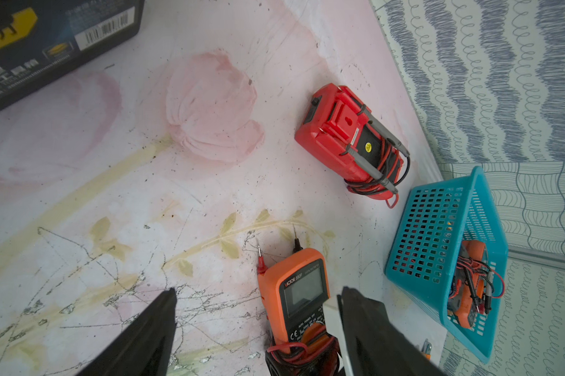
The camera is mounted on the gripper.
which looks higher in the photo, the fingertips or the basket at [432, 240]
The basket at [432, 240].
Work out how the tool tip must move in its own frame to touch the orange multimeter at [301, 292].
Right: 46 mm, down: 122 mm and forward: 97 mm.
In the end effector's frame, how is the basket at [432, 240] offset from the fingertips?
Right: 302 mm, down: 164 mm and forward: 224 mm.
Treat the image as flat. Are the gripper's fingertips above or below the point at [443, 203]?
Below.
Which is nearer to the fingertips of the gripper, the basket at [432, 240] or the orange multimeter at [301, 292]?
The orange multimeter.
